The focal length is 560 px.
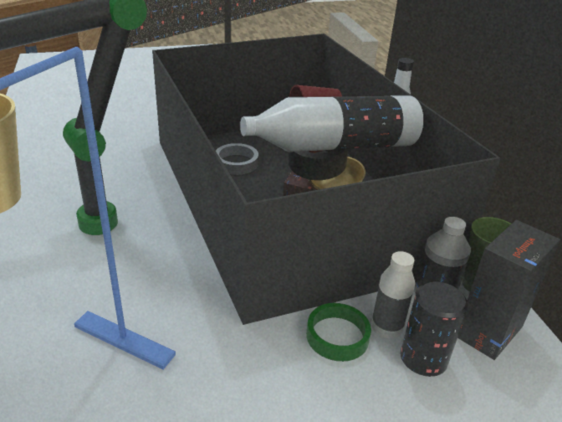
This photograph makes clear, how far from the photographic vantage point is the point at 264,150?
4.187 feet

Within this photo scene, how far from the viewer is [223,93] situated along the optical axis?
4.186ft

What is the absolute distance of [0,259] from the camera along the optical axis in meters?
0.928

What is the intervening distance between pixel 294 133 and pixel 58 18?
0.390 meters

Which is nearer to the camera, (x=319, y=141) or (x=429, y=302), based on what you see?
(x=429, y=302)

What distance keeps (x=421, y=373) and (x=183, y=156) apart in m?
0.564

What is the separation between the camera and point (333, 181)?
3.399 ft

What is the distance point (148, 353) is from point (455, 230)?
0.474m

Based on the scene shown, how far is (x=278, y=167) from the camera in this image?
1.215m

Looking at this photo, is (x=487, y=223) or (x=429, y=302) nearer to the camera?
(x=429, y=302)

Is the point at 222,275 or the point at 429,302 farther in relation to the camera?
the point at 222,275

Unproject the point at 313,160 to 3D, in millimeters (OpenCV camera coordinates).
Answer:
(55, -87, 970)

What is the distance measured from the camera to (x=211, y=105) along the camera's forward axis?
50.40 inches

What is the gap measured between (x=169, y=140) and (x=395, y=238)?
21.24 inches

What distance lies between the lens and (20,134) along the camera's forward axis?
1.288m

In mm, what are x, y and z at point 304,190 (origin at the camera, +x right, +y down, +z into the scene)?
(43, -37, 1024)

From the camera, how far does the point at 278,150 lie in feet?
4.197

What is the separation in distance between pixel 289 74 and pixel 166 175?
1.269 feet

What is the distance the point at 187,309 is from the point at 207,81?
587 millimetres

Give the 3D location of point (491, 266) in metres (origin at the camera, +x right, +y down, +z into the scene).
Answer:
(0.277, 0.073, 0.755)

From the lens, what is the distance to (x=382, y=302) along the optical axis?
807 mm
